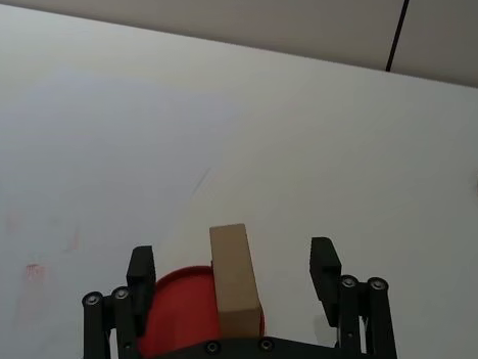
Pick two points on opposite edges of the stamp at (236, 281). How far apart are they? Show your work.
Physical size ≈ 1.6 cm
Endpoints: (214, 284), (254, 279)
Apparent size = √((254 - 214)² + (284 - 279)²) = 40 px
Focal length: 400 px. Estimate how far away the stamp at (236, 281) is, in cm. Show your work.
Distance from the camera = focal length × physical size / apparent size = 400 × 1.6 / 40 = 16.0 cm
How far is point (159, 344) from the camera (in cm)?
19.0
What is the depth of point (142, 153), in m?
0.320
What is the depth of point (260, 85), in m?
0.400
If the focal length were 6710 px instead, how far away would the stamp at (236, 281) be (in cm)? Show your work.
Distance from the camera = focal length × physical size / apparent size = 6710 × 1.6 / 40 = 268.4 cm
